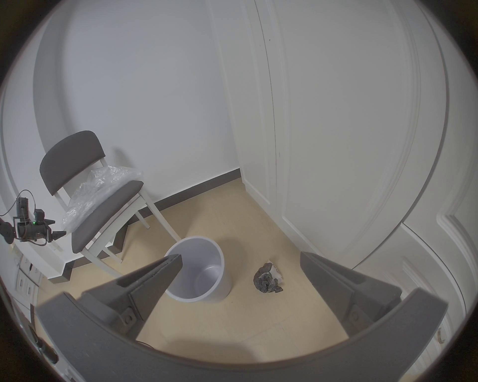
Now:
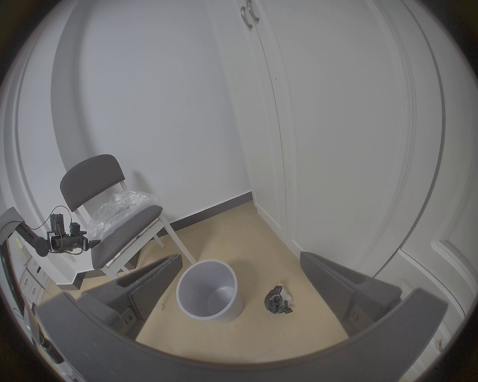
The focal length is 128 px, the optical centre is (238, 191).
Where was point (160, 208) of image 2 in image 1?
[141, 183]
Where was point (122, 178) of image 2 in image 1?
[102, 155]
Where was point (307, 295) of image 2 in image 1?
[297, 273]
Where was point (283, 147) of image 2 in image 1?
[275, 112]
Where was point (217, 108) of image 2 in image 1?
[205, 79]
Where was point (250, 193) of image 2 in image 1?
[238, 170]
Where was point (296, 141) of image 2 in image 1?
[289, 105]
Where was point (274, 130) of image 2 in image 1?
[266, 95]
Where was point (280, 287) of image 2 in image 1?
[270, 265]
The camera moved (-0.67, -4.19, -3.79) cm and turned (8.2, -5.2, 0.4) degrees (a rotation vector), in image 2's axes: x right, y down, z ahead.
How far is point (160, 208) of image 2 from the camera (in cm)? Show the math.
Same point in image 1: (141, 183)
Lens distortion: too large to triangulate
Depth: about 53.3 cm
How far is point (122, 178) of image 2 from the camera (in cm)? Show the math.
Same point in image 1: (102, 155)
Lens distortion: too large to triangulate
Depth: about 62.0 cm
